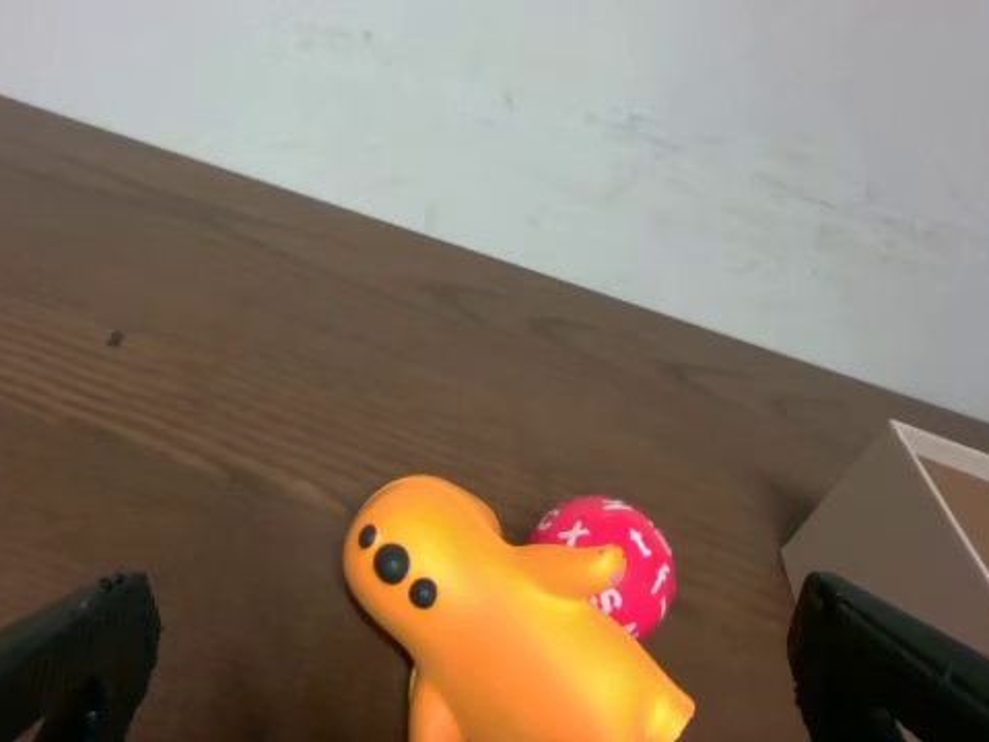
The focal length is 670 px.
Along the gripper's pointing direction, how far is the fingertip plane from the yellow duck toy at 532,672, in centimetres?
8.1
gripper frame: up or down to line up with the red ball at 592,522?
down
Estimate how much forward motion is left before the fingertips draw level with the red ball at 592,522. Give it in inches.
5.9
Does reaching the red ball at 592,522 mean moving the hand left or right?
right
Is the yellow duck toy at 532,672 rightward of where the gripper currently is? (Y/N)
Y.
